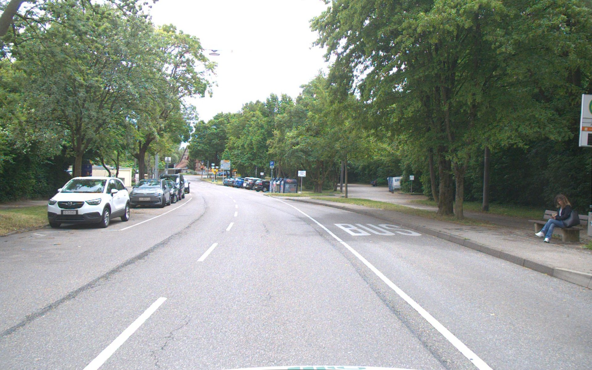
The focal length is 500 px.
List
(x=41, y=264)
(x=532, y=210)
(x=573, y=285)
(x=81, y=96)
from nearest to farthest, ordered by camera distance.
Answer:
(x=573, y=285) → (x=41, y=264) → (x=81, y=96) → (x=532, y=210)

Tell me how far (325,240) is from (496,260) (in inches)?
181

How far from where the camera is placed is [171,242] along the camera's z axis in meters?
12.8

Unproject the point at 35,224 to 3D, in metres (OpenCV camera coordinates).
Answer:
(-8.25, 1.26, 15.47)

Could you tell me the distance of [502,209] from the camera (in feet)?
92.0

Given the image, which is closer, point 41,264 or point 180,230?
point 41,264

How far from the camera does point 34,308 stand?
596 centimetres

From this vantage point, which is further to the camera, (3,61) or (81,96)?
(81,96)

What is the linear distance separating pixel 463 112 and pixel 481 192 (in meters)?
14.7

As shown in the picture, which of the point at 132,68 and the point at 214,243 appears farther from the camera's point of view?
the point at 132,68

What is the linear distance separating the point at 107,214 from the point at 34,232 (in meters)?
2.19

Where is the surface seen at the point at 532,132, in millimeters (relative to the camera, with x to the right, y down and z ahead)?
(7800, -1601, 16800)

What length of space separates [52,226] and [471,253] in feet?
41.2

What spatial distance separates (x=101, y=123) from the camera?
79.7 ft

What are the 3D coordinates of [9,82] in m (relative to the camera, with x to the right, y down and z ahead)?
(-15.46, -5.02, 26.44)

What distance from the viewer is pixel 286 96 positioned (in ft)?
238

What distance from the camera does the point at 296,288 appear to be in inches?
289

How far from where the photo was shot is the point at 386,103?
23192 millimetres

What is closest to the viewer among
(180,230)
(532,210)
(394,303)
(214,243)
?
(394,303)

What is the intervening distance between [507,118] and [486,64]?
3.03m

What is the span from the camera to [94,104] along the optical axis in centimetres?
2374

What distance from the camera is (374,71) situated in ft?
70.9

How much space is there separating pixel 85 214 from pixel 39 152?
1124 cm
